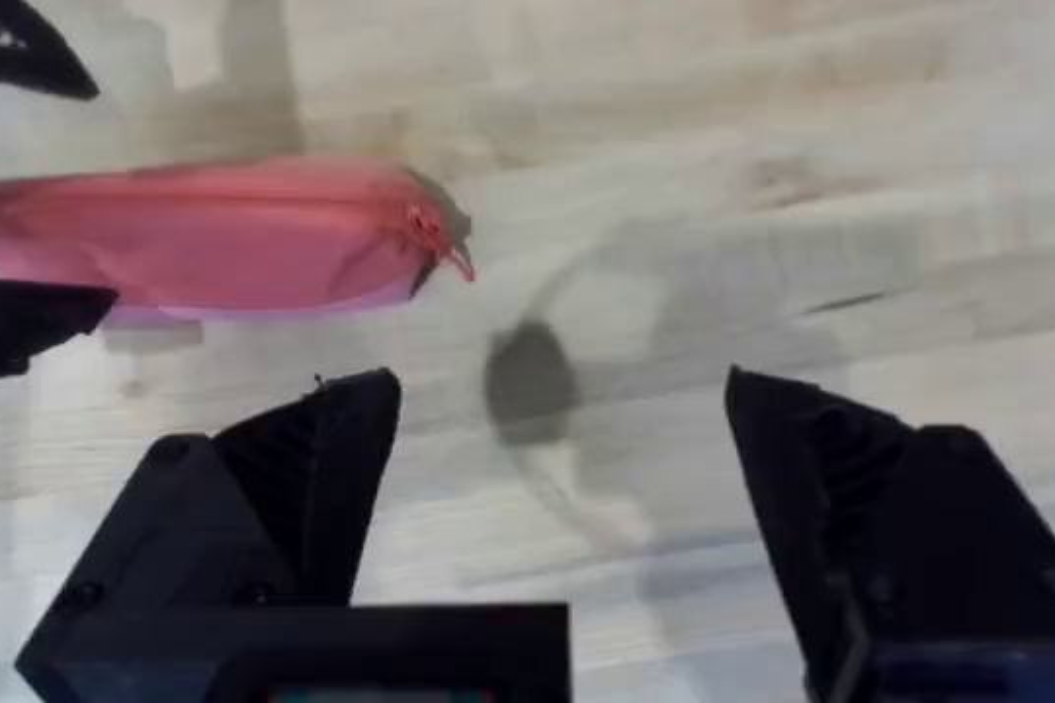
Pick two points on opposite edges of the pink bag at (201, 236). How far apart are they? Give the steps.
Actual size ≈ 7.5 cm
Endpoints: (196, 167), (207, 317)
Size in the image = √((207 − 196)² + (317 − 167)²) = 150 px
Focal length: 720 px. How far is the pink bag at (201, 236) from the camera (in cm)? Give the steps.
Distance from the camera = focal length × actual size / size in the image = 720 × 7.5 / 150 = 36.0 cm
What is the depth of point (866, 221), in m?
0.395
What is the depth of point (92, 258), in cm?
33.0
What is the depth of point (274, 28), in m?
0.400
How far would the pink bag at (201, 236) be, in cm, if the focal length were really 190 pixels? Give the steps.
Distance from the camera = focal length × actual size / size in the image = 190 × 7.5 / 150 = 9.5 cm
